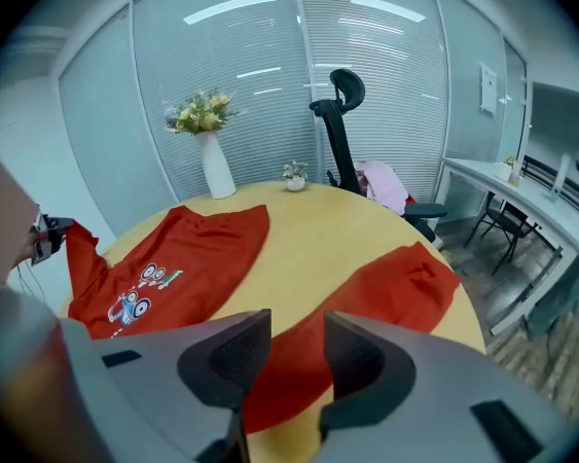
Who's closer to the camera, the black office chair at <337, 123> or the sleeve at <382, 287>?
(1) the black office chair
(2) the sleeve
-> (2) the sleeve
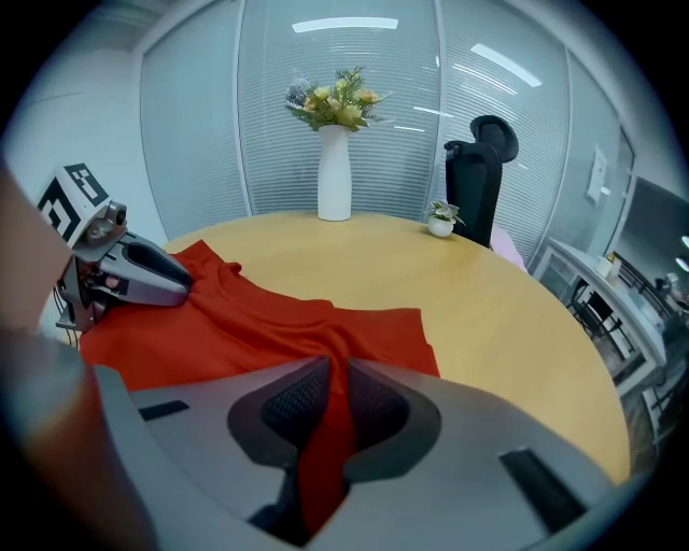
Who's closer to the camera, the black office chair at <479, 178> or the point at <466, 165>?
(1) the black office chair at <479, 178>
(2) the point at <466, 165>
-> (1) the black office chair at <479, 178>
